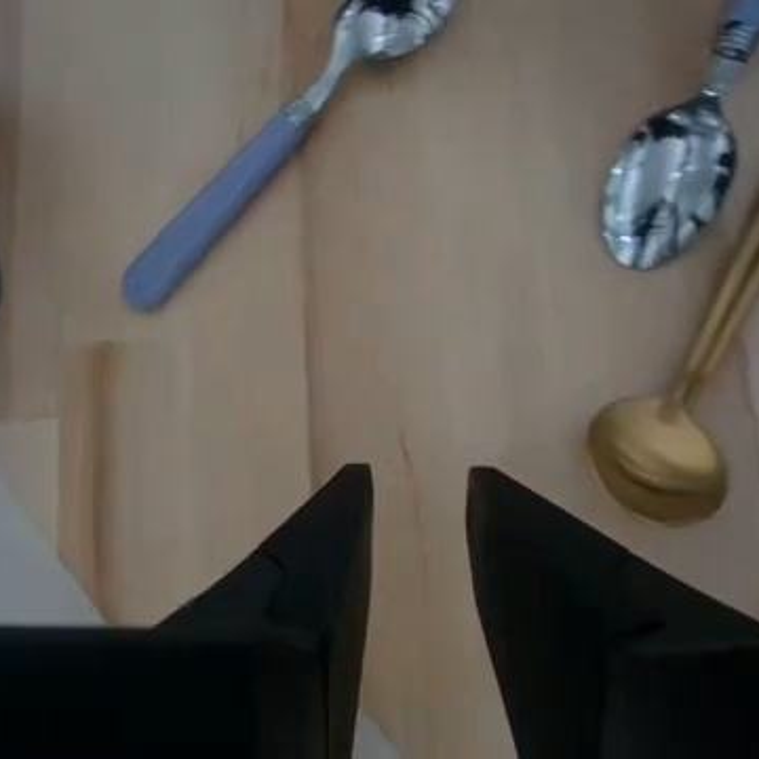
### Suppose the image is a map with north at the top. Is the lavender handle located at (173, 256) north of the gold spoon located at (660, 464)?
yes

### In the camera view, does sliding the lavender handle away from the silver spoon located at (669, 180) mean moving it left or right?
left

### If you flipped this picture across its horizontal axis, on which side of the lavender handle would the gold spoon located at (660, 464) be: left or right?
right

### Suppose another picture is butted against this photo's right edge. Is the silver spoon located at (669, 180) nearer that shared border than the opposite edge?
yes

